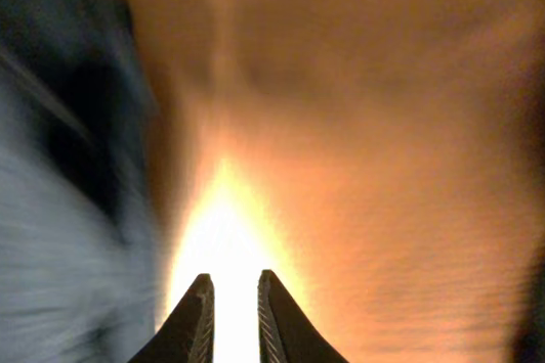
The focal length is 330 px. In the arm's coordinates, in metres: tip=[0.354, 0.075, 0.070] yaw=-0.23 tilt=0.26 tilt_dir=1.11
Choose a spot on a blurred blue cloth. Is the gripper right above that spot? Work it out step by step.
Blurred blue cloth: at (2, 200)
Spot straight below the gripper: (224, 216)
Gap right in the image ~ -0.114 m
Gap up in the image ~ 0.009 m
Image right, in the arm's axes = (cos(yaw), sin(yaw)) = (cos(-0.23), sin(-0.23)) = (0.974, -0.228)
Image up, in the arm's axes = (-sin(yaw), cos(yaw)) = (0.228, 0.974)
Move = gap right * image right + gap up * image up = -0.114 * (0.974, -0.228) + 0.009 * (0.228, 0.974) = (-0.109, 0.035) m
New position = tip + move = (0.354, 0.075) + (-0.109, 0.035) = (0.245, 0.110) m
Length of the move = sqrt((-0.109)**2 + 0.035**2) = 0.114 m
Lined up (within 0.02 m)? 0.114 >= 0.02, so no
